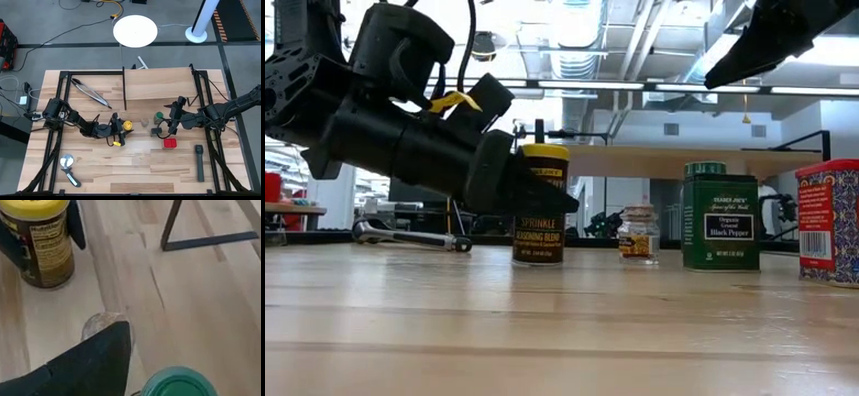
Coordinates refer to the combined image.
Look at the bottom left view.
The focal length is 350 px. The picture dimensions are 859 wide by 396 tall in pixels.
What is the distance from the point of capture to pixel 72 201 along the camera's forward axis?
0.295 m

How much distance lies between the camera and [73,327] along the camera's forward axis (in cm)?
32.4

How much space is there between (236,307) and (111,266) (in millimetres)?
139

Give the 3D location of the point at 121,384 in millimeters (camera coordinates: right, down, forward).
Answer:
(-2, 24, 100)

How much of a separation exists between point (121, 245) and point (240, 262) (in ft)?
0.461

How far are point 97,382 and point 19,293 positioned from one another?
0.271m

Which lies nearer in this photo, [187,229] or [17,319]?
[17,319]

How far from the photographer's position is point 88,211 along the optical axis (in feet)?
1.325

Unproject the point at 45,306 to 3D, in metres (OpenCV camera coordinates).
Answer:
(-0.074, 0.007, 0.332)

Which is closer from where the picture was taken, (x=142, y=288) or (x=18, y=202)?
(x=18, y=202)

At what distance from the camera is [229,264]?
1.287 ft

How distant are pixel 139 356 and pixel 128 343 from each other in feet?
0.709

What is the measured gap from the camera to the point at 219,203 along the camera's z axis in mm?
449

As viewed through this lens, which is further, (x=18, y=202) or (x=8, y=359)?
(x=8, y=359)

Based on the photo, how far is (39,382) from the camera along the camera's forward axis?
0.071m

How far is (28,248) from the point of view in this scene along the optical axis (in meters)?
0.284

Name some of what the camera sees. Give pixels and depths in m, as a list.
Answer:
- yellow jar [35,228]: 0.264 m

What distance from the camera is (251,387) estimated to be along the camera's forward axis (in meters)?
0.314
